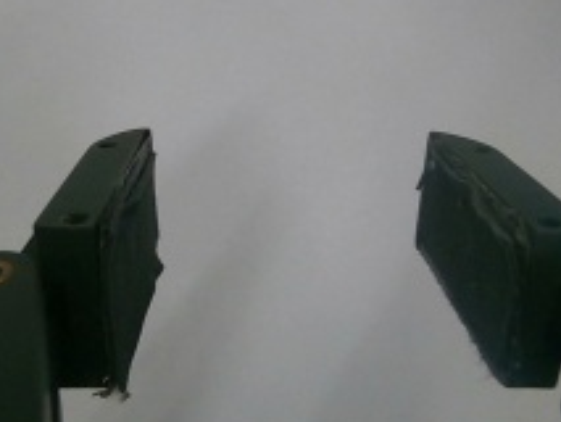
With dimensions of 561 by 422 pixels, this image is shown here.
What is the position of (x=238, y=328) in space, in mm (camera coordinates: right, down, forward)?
(-12, 33, 162)

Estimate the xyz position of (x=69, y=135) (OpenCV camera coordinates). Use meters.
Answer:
(-0.063, -0.022, 0.167)

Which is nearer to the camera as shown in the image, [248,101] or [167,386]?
[167,386]

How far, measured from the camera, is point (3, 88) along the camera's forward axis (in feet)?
0.545

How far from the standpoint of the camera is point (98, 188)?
0.276 ft

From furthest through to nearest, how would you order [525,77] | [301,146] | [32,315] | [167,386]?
[525,77], [301,146], [167,386], [32,315]

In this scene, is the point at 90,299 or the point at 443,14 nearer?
the point at 90,299

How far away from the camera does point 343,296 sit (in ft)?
0.564

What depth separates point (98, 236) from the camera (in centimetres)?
7.5

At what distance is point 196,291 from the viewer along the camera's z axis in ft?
0.534

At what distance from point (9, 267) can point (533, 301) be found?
0.232ft

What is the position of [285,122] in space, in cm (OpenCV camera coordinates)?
(0.2, -2.9, 18.4)

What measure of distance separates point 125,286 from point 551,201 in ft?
0.212

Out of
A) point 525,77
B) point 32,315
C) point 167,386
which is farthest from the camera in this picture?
point 525,77

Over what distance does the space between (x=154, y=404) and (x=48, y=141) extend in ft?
0.265

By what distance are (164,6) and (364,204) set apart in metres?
0.092

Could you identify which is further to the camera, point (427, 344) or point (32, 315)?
point (427, 344)

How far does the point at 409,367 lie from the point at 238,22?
0.122 m

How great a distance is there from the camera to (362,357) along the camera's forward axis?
16.8cm

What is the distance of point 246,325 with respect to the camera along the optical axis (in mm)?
163

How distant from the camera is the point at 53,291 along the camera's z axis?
0.249ft

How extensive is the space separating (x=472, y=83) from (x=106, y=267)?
0.542ft

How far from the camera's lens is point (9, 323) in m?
0.064
